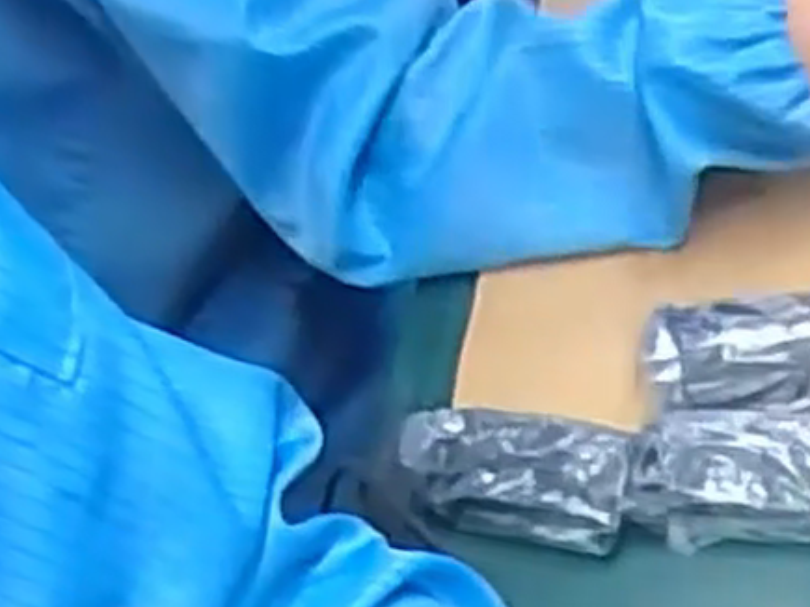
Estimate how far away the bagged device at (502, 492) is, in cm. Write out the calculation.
Edges: (397, 452), (625, 495)
Physical span ≈ 8.2 cm
Apparent span = √((625 - 397)² + (495 - 452)²) = 232 px
Focal length ≈ 1420 px
Depth = focal length · physical span / apparent span = 1420 · 8.2 / 232 = 50.2 cm
